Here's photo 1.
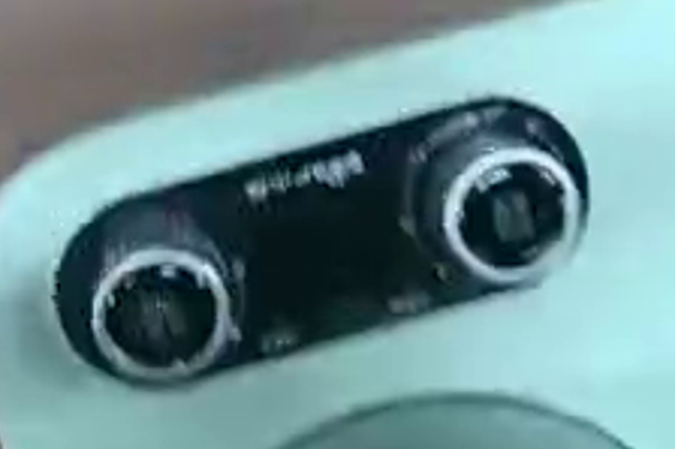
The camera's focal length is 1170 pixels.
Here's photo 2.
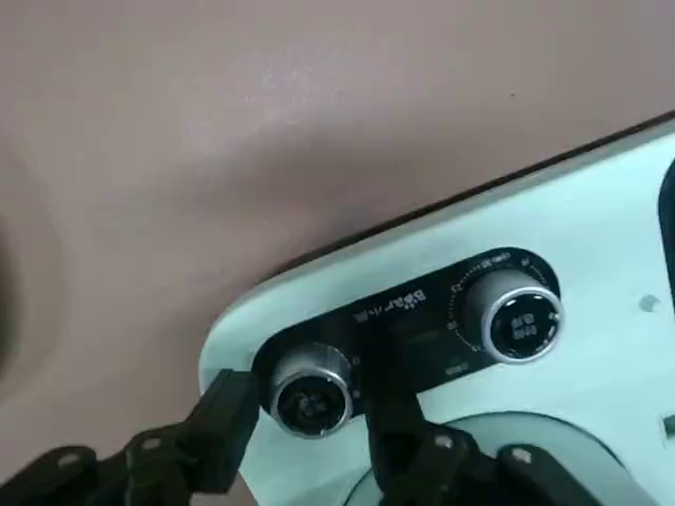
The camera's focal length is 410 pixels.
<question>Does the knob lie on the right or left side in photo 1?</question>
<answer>left</answer>
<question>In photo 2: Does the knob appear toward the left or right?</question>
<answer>right</answer>
